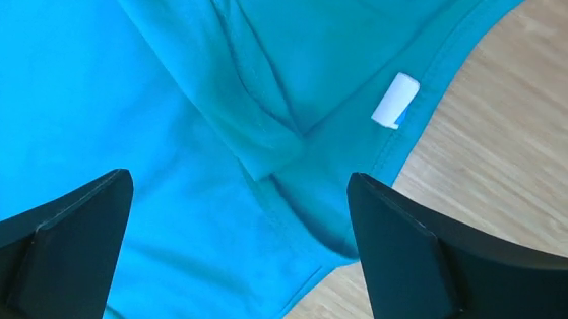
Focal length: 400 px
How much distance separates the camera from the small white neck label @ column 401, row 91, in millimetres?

roughly 192 mm

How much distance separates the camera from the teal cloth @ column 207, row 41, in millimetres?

roughly 195 mm

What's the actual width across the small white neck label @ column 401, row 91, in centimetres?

roughly 1.2 cm

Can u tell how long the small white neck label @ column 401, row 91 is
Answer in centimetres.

roughly 2.7 cm

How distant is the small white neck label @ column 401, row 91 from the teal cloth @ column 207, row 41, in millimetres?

roughly 98 mm

